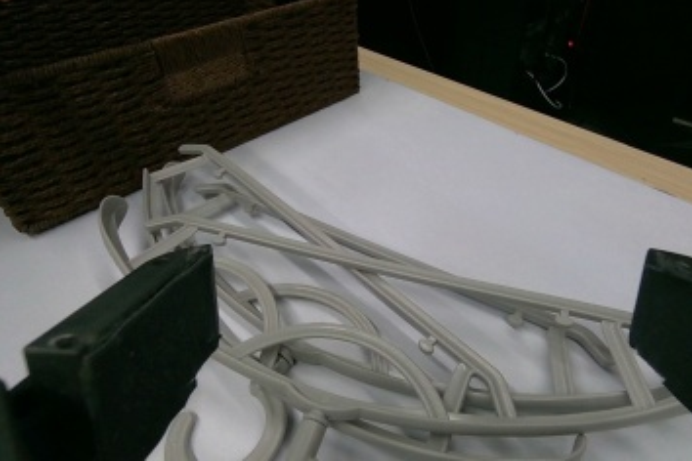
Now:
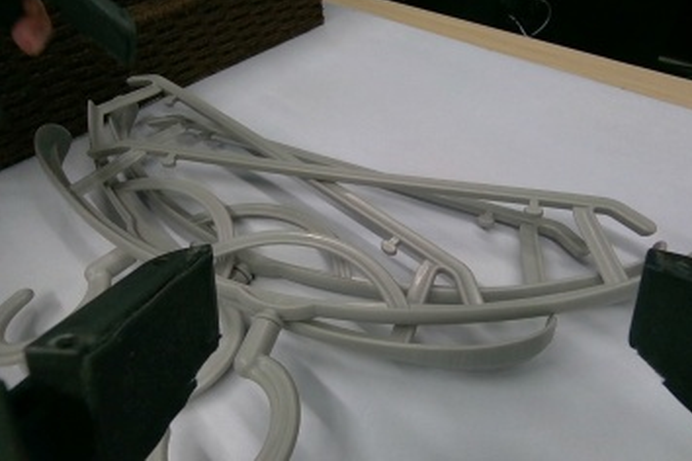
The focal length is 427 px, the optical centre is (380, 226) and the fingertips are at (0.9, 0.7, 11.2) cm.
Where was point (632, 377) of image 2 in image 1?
out of view
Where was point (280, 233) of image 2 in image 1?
[324, 326]
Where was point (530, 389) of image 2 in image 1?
out of view
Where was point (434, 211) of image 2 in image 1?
[468, 305]
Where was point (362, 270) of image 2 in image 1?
[401, 370]
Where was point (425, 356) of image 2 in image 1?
out of view
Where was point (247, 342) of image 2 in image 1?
[295, 445]
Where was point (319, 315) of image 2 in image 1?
[362, 417]
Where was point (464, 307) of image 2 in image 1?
[497, 420]
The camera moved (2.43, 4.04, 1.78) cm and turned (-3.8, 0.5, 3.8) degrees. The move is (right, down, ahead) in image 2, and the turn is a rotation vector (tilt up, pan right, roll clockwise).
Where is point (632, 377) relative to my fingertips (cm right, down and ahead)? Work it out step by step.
Match in image 1: out of view, so can't triangulate
Estimated depth ≈ 19.7 cm
Right of the camera ≈ 11.8 cm
Down from the camera ≈ 7.1 cm
Offset = (right, down, depth) − fingertips = (11.8, 7.1, 19.7) − (0.9, 0.7, 11.2) = (10.9, 6.4, 8.5) cm
Is that point where the fingertips would close? no
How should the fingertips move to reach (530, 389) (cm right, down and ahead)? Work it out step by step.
Match in image 1: out of view, so can't triangulate
Estimated depth ≈ 19.6 cm
Right of the camera ≈ 7.0 cm
Down from the camera ≈ 7.6 cm
Offset = (right, down, depth) − fingertips = (7.0, 7.6, 19.6) − (0.9, 0.7, 11.2) = (6.1, 6.9, 8.4) cm
Is that point where the fingertips would close? no
